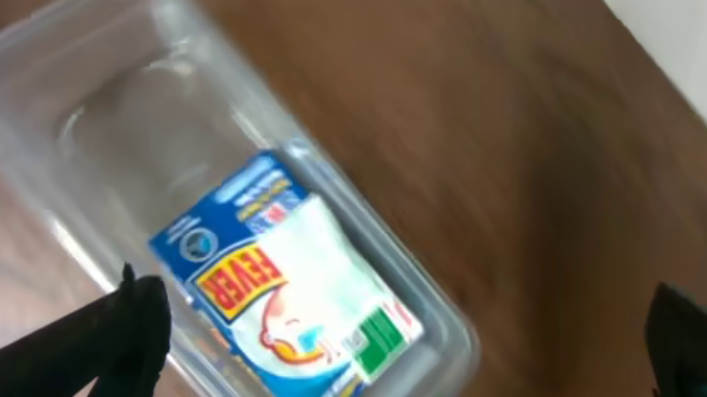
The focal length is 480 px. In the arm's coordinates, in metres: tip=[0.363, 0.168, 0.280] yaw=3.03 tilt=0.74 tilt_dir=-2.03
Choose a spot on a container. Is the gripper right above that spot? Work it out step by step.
Container: pixel (109, 104)
Where the gripper would land: (299, 282)
Offset right in the picture ≈ -0.139 m
Offset up in the picture ≈ 0.122 m
Picture right, in the arm's axes = (cos(yaw), sin(yaw)) = (cos(3.03), sin(3.03)) = (-0.994, 0.111)
Picture up, in the arm's axes = (-sin(yaw), cos(yaw)) = (-0.111, -0.994)
Move = offset right × picture right + offset up × picture up = -0.139 × (-0.994, 0.111) + 0.122 × (-0.111, -0.994) = (0.125, -0.137) m
Goal = tip + move = (0.363, 0.168) + (0.125, -0.137) = (0.488, 0.031) m
Length of the move = √(0.125² + (-0.137)²) = 0.185 m
Lined up (within 0.02 m)? 0.185 ≥ 0.02, so no
